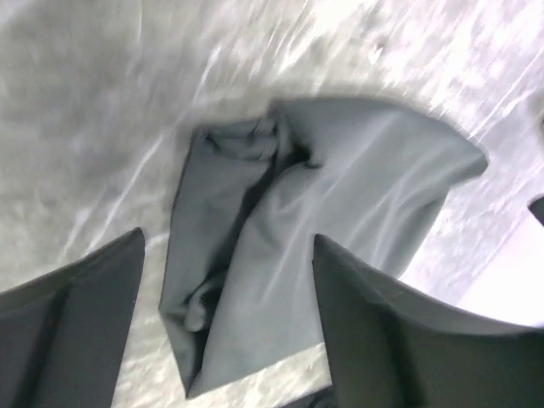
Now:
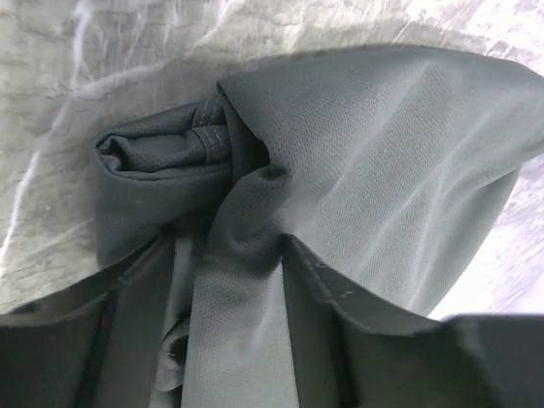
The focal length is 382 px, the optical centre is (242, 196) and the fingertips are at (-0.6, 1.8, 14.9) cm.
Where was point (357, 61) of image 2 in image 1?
[356, 105]
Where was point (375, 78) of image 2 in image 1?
[365, 117]
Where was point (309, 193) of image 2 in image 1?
[319, 188]
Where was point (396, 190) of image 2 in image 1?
[369, 198]
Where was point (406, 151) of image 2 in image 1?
[377, 170]
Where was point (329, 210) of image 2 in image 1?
[328, 203]
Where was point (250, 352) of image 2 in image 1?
[262, 300]
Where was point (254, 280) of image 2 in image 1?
[276, 244]
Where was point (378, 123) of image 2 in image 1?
[363, 148]
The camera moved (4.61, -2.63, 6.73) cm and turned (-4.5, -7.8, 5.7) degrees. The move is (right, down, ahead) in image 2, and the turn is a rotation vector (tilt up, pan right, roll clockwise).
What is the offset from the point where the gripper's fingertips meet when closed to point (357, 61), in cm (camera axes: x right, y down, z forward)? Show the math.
Same point in image 1: (356, 105)
Lens distortion: small
Without the rotation = (356, 105) rotated by (4.5, 7.8, -5.7) degrees = (407, 52)
Disparity in x = 407 - 357 = 50 px
Pixels from centre = 407 - 242 = 165 px
Depth = (focal length * move right - pixels from centre * move ahead) / disparity = (382 * 4.61 - 165 * 6.73) / 50 = (1761.02 - 1110.45) / 50 = 650.57 / 50 = 13.0 cm
Right of the camera = (x - centre x) * depth / focal length = (357 - 242) * 13.0 / 382 = 3.9 cm
Down from the camera = (y - centre y) * depth / focal length = (61 - 196) * 13.0 / 382 = -4.6 cm
From the fingertips = (right, down, depth) - fingertips = (3.9, -4.6, 13.0) - (-0.6, 1.8, 14.9) = (4.5, -6.4, -1.9) cm
Between the fingers? no
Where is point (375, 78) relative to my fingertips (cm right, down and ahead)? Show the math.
Same point in image 1: (365, 117)
Lens distortion: small
Without the rotation = (365, 117) rotated by (4.5, 7.8, -5.7) degrees = (418, 64)
Disparity in x = 418 - 375 = 43 px
Pixels from centre = 418 - 242 = 176 px
Depth = (focal length * move right - pixels from centre * move ahead) / disparity = (382 * 4.61 - 176 * 6.73) / 43 = (1761.02 - 1184.48) / 43 = 576.54 / 43 = 13.4 cm
Right of the camera = (x - centre x) * depth / focal length = (375 - 242) * 13.4 / 382 = 4.7 cm
Down from the camera = (y - centre y) * depth / focal length = (78 - 196) * 13.4 / 382 = -4.1 cm
From the fingertips = (right, down, depth) - fingertips = (4.7, -4.1, 13.4) - (-0.6, 1.8, 14.9) = (5.3, -5.9, -1.5) cm
Between the fingers? no
